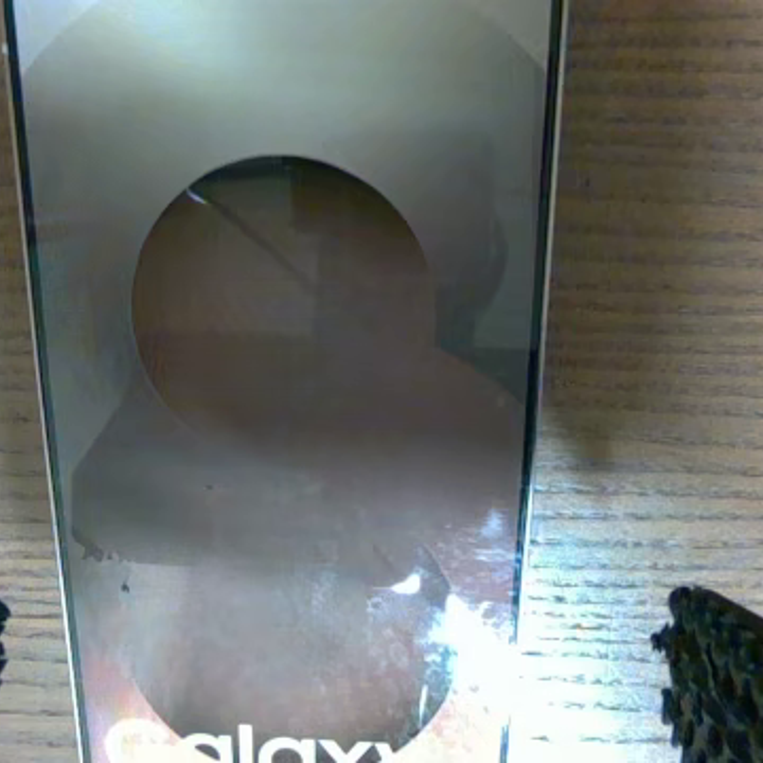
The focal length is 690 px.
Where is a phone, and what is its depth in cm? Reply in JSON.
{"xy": [285, 151], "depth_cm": 10.4}
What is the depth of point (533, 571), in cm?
12.3
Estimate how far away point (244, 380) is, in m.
0.112
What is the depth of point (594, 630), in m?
0.125
